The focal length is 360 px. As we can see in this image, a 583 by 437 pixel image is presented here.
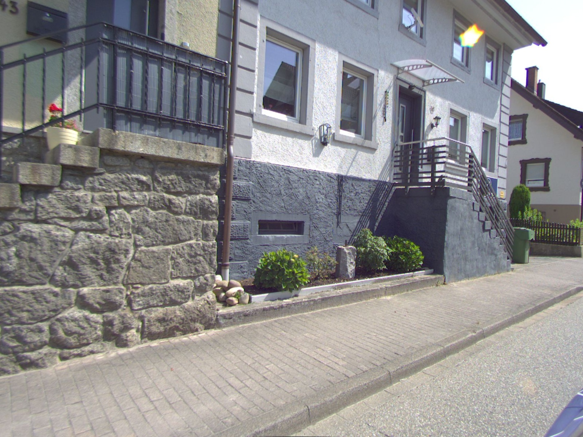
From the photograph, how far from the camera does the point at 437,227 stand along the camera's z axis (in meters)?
7.24

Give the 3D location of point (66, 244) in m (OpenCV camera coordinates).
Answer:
(-1.94, 0.22, 3.15)

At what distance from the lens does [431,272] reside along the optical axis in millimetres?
7022

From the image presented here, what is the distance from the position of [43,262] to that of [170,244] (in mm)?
1086

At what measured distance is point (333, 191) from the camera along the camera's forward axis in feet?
22.3

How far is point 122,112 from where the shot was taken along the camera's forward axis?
334 centimetres

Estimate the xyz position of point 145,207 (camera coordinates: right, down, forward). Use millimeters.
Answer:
(-1447, -110, 3609)

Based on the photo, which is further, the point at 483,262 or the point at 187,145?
the point at 483,262

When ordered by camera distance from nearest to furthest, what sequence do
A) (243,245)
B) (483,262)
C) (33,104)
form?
(33,104) < (243,245) < (483,262)

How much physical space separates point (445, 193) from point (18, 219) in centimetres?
670

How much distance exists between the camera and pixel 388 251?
6.73 metres

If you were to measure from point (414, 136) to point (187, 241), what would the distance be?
6.73 m

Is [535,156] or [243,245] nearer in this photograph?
[243,245]

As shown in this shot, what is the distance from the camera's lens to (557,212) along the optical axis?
58.4 feet

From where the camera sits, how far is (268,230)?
242 inches

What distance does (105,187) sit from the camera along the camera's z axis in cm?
335

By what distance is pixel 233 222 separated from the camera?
550 cm

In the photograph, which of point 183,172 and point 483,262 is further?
point 483,262

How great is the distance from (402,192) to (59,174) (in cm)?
650

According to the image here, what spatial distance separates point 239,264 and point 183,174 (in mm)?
2162

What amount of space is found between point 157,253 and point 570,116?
2281 centimetres

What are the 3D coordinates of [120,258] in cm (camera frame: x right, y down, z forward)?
(-161, 36, 345)

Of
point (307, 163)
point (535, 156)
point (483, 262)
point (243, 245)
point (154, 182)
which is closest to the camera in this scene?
point (154, 182)
